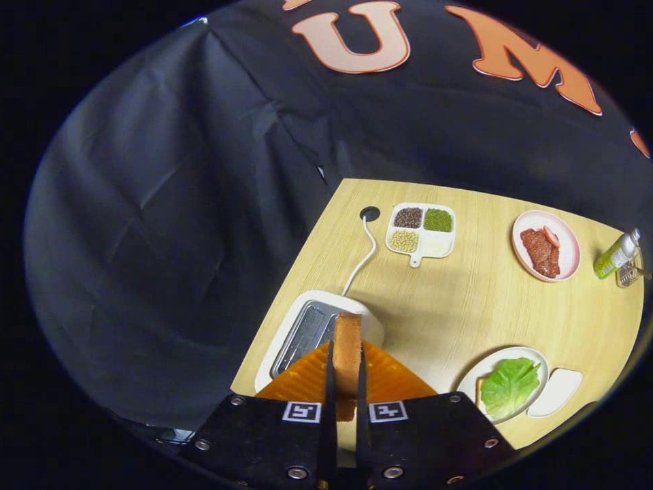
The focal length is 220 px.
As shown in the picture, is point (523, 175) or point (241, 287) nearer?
point (523, 175)

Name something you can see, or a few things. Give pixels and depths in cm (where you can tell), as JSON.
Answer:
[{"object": "leafy greens", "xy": [509, 384], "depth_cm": 20.4}, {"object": "wooden table", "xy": [483, 306], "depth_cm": 33.9}, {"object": "toaster", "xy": [313, 330], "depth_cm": 29.5}, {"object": "small white tray", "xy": [557, 393]}, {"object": "white plate", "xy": [487, 371], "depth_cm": 25.3}, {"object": "green bottle", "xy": [616, 255]}]

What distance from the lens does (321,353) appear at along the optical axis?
119mm

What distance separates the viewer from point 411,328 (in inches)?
14.71

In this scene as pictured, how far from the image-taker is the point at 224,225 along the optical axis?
31.58 inches

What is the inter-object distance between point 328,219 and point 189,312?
638mm

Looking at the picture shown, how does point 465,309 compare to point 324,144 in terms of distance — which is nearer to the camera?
point 465,309

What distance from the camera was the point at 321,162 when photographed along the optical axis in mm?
897

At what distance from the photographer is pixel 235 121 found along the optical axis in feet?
2.100

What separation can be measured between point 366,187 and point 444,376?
60.9 cm

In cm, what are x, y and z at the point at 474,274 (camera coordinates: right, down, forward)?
(30.4, 6.8, 38.5)

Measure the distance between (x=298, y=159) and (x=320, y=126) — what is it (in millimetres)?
182

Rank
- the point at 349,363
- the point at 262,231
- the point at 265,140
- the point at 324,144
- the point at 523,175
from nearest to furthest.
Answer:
the point at 349,363 → the point at 523,175 → the point at 265,140 → the point at 324,144 → the point at 262,231

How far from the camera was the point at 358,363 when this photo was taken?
0.101m

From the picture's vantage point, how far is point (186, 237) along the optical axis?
0.653 metres

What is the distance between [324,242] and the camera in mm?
581

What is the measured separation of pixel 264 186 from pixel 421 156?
59.5 cm

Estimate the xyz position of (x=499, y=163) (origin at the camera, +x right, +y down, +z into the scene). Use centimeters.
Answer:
(47.5, -27.3, 44.6)
